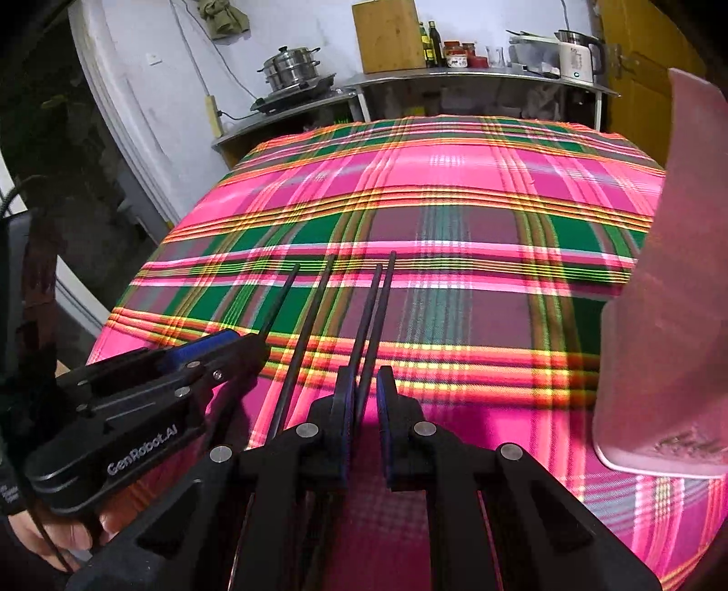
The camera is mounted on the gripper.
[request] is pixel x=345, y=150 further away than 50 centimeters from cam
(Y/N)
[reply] N
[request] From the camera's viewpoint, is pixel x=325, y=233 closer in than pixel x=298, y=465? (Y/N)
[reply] N
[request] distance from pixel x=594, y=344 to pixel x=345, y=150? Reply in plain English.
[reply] The distance from pixel x=594, y=344 to pixel x=345, y=150 is 35.5 centimeters.
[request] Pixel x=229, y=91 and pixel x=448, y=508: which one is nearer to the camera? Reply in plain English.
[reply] For pixel x=229, y=91 versus pixel x=448, y=508, closer to the camera is pixel x=448, y=508.
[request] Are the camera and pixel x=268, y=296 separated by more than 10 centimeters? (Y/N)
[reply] Y
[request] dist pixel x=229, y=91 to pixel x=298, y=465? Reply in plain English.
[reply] The vector from pixel x=229, y=91 to pixel x=298, y=465 has a length of 165.3 centimeters.
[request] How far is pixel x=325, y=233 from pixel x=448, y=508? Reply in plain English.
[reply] The direct distance between pixel x=325, y=233 and pixel x=448, y=508 works out to 20.0 centimeters.
